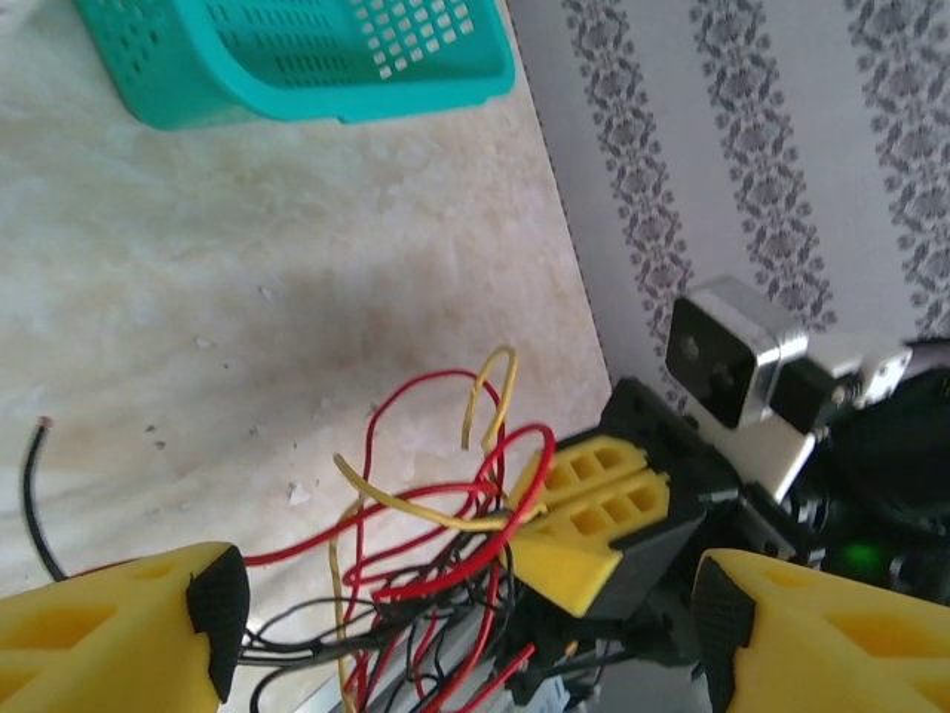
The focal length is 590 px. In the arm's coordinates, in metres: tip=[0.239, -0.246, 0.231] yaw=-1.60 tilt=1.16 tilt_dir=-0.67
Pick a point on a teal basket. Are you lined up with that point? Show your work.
Teal basket: pixel (318, 55)
Where the gripper would land if it went straight down: (0, 577)
Error right in the image ≈ 0.093 m
Error up in the image ≈ 0.336 m
Image right, in the arm's axes = (cos(yaw), sin(yaw)) = (cos(-1.60), sin(-1.60)) = (-0.029, -1.000)
Image up, in the arm's axes = (-sin(yaw), cos(yaw)) = (1.000, -0.029)
Move = error right × image right + error up × image up = 0.093 × (-0.029, -1.000) + 0.336 × (1.000, -0.029) = (0.333, -0.103) m
Target = tip + move = (0.239, -0.246) + (0.333, -0.103) = (0.572, -0.349) m
Distance to move = √(0.333² + (-0.103)²) = 0.349 m
Lined up (within 0.02 m)? 0.349 ≥ 0.02, so no
